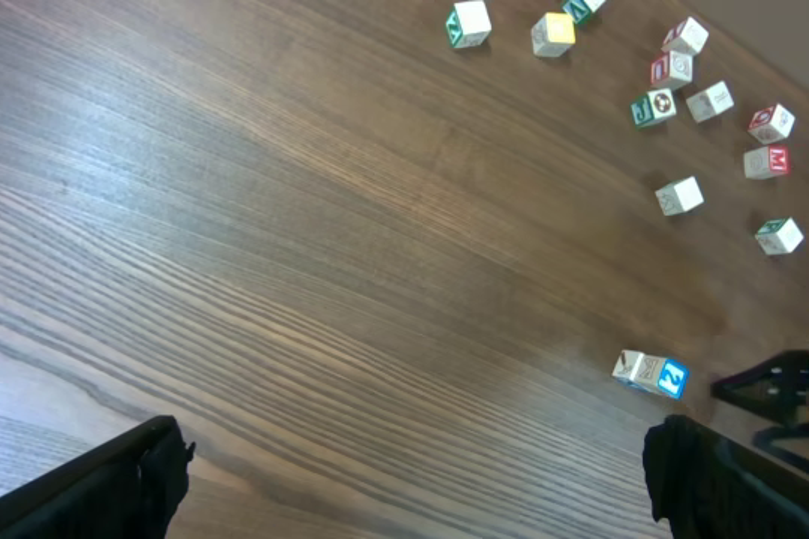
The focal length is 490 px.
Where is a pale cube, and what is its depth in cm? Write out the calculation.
Position in the image: (779, 237)
Endpoints: (770, 222), (789, 252)
Span in the image = √((789 - 770)² + (252 - 222)²) = 36 px
Real span ≈ 4.0 cm
Distance from the camera = focal length × real span / span in the image = 490 × 4.0 / 36 = 54.4 cm
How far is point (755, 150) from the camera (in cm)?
58.3
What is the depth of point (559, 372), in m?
0.48
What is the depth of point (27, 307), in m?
0.36
